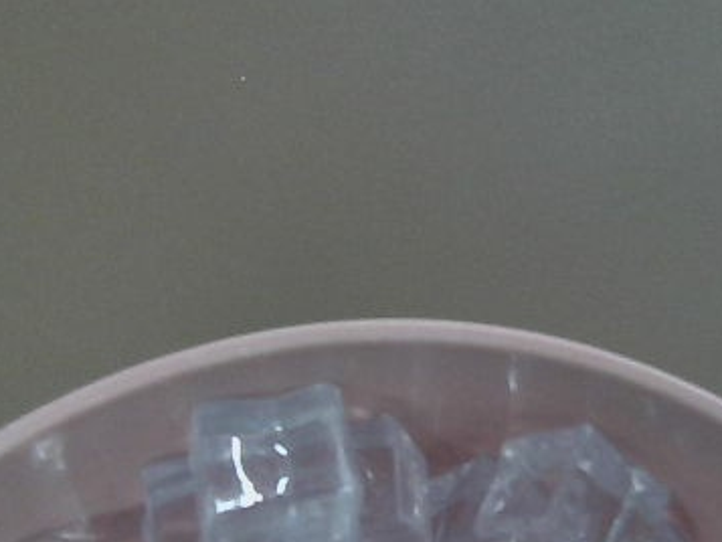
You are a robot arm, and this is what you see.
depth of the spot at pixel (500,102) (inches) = 10
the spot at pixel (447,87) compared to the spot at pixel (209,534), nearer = spot at pixel (209,534)
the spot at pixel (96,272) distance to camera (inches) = 10
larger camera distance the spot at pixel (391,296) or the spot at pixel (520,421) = spot at pixel (391,296)
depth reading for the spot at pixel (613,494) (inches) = 6
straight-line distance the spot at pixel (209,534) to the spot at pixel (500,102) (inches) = 6
